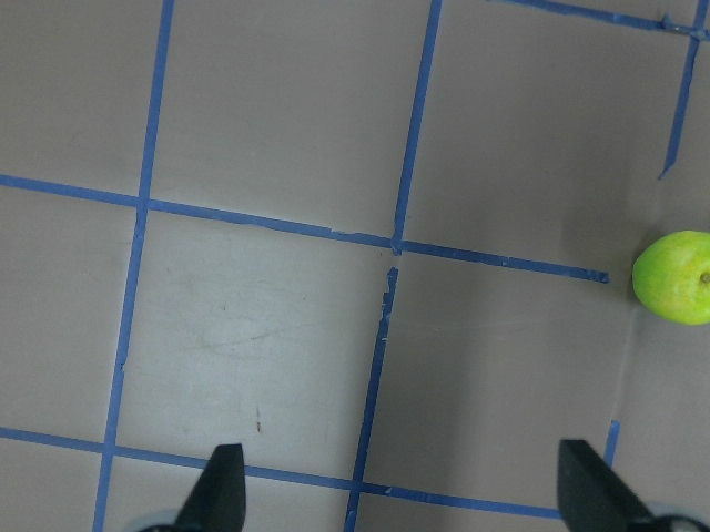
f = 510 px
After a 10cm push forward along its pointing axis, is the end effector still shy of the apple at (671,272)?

Yes.

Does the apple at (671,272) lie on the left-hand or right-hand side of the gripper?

Right.

